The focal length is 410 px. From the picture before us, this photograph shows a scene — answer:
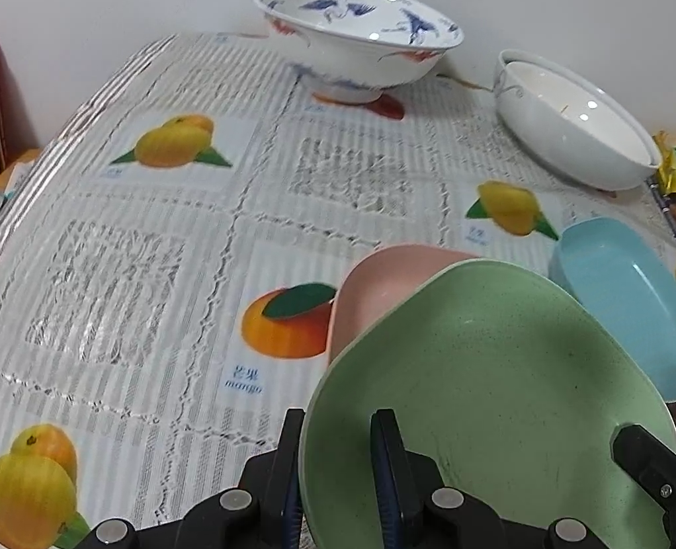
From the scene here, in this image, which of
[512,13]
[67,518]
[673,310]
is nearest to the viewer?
[67,518]

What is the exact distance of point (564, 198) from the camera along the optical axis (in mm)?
313

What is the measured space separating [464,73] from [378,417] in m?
0.445

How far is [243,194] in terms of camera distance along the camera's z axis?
245 millimetres

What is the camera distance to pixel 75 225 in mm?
211

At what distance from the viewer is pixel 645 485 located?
10.6cm

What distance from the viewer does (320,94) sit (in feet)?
1.107

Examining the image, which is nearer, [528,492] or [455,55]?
[528,492]

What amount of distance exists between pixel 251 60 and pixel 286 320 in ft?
0.971

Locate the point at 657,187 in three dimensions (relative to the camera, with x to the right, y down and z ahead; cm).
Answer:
(40.6, -12.5, 39.6)

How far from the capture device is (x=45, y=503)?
0.403 feet

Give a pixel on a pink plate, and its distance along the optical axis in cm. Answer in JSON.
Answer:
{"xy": [379, 282], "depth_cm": 20.3}

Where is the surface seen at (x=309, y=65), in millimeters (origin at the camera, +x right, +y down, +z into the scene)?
(-22, -163, 287)

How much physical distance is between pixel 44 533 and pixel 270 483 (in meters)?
0.135

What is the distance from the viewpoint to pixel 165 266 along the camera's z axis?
0.205 meters

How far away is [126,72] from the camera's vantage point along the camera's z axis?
325mm

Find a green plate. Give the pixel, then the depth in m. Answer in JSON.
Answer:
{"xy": [485, 388], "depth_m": 0.146}

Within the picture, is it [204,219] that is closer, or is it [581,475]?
[581,475]

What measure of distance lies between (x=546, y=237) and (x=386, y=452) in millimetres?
247
